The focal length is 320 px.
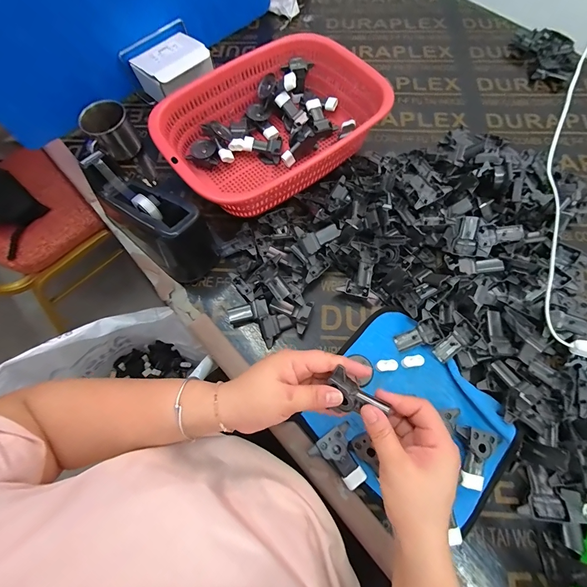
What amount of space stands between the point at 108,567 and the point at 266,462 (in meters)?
0.199

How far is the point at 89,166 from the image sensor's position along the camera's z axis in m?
0.432

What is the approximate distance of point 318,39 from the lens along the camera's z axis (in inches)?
20.43

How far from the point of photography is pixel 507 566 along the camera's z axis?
1.116 ft

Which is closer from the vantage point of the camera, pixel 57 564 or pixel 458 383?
pixel 57 564

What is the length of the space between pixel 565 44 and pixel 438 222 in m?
0.520

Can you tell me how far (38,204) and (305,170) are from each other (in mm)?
847

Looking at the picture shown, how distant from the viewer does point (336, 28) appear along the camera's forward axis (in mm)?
691

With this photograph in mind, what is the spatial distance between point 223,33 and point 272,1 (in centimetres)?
12.4

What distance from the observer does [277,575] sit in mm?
235

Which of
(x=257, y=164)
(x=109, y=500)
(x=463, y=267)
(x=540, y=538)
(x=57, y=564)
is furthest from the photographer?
(x=257, y=164)

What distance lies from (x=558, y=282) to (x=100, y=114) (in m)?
0.756

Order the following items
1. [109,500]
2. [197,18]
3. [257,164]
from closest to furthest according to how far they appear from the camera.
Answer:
[109,500]
[257,164]
[197,18]

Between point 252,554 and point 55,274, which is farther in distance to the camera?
point 55,274

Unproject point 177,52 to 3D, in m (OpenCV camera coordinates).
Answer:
(-0.210, -0.437, 0.572)

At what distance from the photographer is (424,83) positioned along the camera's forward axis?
62.2 centimetres

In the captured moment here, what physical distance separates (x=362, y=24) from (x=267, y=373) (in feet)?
2.625

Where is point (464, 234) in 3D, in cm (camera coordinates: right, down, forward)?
(25.2, -8.7, 46.4)

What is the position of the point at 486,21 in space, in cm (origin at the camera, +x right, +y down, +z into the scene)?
(41.6, -58.8, 68.1)

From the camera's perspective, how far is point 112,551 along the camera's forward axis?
192mm

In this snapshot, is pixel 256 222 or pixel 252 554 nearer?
pixel 252 554

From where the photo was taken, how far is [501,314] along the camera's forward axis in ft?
1.343

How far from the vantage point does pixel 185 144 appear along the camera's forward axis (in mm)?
534
